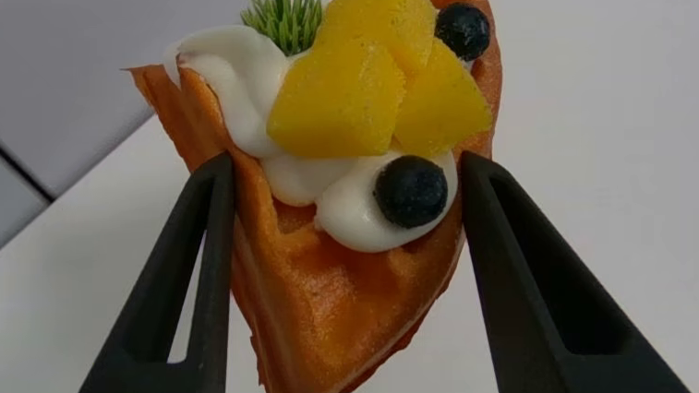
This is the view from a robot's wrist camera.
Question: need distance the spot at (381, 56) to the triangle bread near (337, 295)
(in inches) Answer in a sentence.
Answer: I'd say 2.0 in.

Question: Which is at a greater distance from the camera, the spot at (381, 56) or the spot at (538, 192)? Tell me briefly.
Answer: the spot at (538, 192)

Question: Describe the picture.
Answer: Two black gripper fingers hold a folded waffle topped with white cream, yellow fruit-like chunks, dark berries and a green sprig above a pale surface.

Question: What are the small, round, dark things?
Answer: They look like blueberries.

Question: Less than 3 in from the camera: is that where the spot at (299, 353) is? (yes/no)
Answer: No

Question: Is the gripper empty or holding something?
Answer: It is holding something between its fingers.

